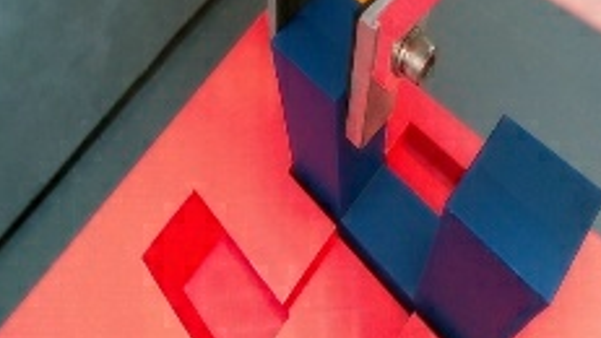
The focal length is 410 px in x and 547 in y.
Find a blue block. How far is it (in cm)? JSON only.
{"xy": [513, 227], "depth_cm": 10.8}
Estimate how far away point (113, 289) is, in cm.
18.5
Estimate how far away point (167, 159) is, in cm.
20.5
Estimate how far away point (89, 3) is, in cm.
27.3
